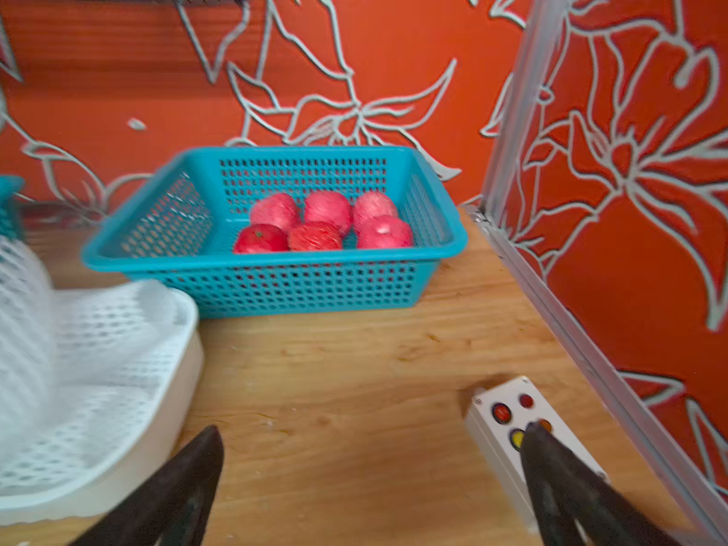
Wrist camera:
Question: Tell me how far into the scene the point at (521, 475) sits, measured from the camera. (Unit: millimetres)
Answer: It's roughly 216 mm from the lens.

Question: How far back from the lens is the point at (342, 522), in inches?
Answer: Depth: 8.8 in.

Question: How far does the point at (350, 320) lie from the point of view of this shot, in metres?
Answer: Roughly 0.364 m from the viewpoint.

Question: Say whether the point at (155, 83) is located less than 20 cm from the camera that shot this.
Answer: no

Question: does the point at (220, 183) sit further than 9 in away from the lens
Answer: yes

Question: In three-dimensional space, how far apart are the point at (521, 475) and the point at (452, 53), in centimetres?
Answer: My estimate is 51.5 cm.

